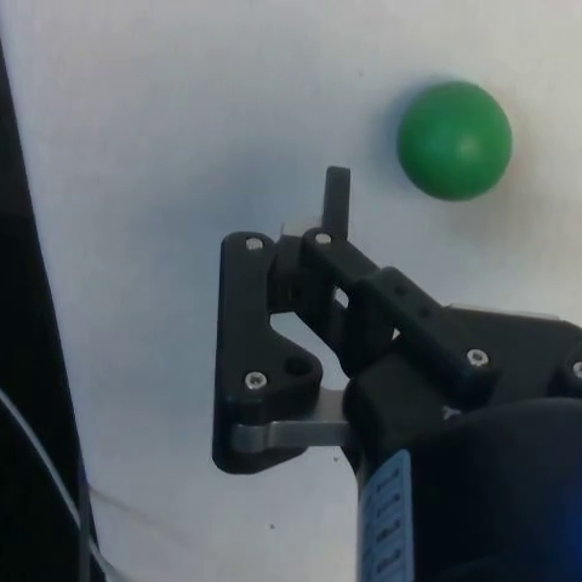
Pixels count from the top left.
the ball aperture needed = 4.4 centimetres
